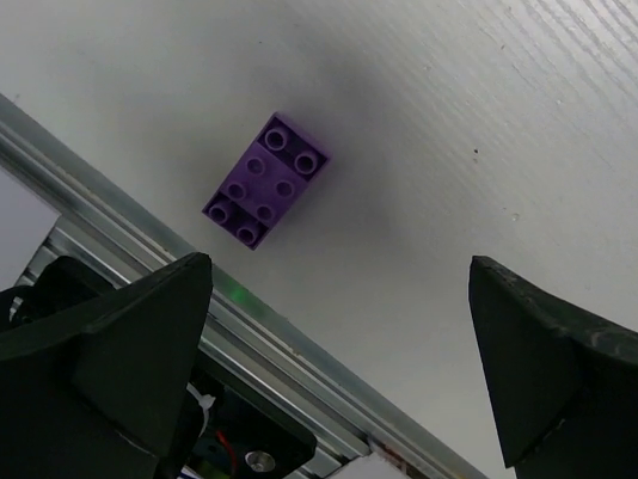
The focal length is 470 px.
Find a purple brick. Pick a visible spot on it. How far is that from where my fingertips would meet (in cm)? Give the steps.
Where the fingertips would meet: at (337, 265), depth ~ 14.9 cm
Purple brick: at (280, 165), depth ~ 20.8 cm
Ahead = object depth - fingertip depth = 20.8 - 14.9 = 5.9 cm
Right of the fingertips ~ -2.7 cm
Down from the fingertips ~ -3.7 cm
Distance = sqrt(ahead**2 + right**2 + down**2) = sqrt(5.9**2 + (-2.7)**2 + (-3.7)**2) = 7.5 cm
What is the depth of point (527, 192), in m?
0.217
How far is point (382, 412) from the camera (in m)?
0.293
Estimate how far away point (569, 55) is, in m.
0.190
